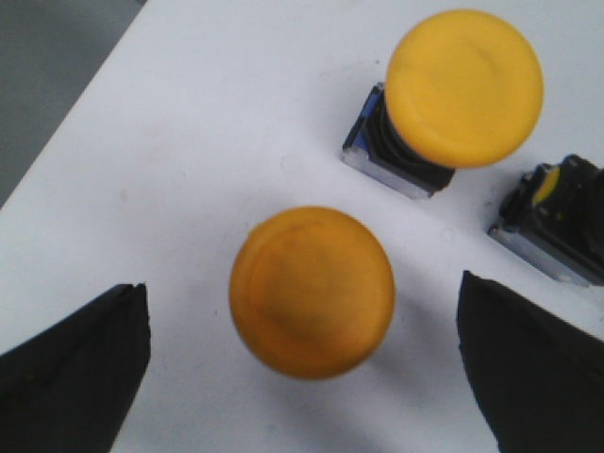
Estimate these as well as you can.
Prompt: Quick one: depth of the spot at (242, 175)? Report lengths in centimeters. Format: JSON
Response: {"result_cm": 18.1}

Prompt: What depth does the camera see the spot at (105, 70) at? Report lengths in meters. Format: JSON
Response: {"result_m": 0.183}

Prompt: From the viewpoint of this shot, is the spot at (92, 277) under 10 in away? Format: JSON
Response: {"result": true}

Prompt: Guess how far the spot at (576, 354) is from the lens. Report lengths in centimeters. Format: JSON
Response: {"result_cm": 7.2}

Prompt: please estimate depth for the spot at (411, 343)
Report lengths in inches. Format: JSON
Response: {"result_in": 7.0}

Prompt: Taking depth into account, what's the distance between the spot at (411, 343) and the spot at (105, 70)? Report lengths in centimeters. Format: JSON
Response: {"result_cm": 16.0}

